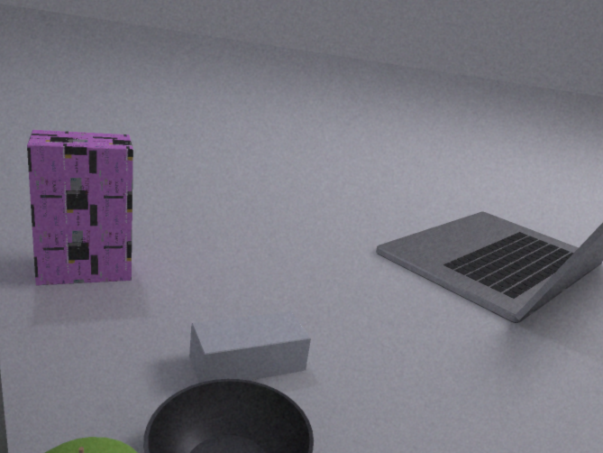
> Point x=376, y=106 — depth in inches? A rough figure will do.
Roughly 87in from the viewpoint.
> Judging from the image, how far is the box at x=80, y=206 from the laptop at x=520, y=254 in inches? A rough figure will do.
It comes to 25in.
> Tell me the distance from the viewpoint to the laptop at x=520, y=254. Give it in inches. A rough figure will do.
Close to 33in.
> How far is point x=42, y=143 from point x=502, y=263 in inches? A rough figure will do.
25in or so.
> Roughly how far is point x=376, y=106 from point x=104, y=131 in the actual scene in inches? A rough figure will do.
It comes to 50in.
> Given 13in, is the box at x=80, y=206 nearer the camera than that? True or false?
false
